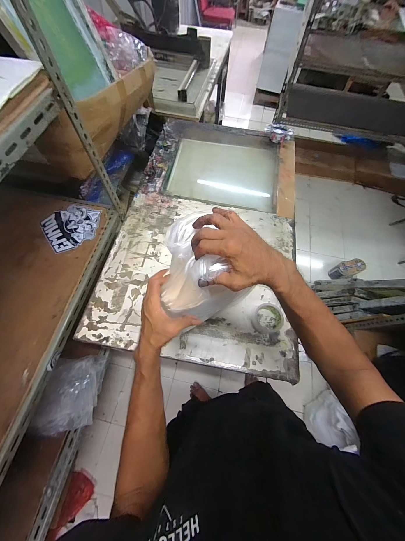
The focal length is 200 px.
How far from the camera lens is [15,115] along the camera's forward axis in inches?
14.82

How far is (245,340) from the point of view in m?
0.637

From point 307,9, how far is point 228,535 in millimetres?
2359

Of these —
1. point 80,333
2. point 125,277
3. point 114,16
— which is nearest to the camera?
point 80,333

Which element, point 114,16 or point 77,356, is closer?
point 77,356

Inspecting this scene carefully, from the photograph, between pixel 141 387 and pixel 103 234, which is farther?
pixel 103 234

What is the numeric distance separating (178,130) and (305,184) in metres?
1.388

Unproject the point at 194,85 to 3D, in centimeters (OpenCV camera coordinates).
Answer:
(-5.4, -121.0, 129.3)

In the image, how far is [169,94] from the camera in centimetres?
120.4

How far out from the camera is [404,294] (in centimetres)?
80.9

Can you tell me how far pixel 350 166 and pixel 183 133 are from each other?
2010 mm

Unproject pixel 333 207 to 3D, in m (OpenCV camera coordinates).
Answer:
(1.210, -0.587, 1.828)

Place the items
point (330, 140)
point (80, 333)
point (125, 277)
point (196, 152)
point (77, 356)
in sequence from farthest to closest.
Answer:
point (330, 140)
point (196, 152)
point (77, 356)
point (125, 277)
point (80, 333)

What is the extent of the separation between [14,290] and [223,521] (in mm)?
869

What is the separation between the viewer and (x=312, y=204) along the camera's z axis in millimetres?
1849

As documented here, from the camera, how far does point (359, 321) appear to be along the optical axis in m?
1.024

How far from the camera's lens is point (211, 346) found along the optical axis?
62.8 centimetres

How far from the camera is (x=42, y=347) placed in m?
0.571

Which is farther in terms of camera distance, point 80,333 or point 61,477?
point 61,477

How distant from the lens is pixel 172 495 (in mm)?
464

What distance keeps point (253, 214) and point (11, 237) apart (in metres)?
0.901

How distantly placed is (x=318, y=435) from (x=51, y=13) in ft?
6.816

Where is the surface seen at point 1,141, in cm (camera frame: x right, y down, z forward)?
(-36.2, -23.1, 35.6)
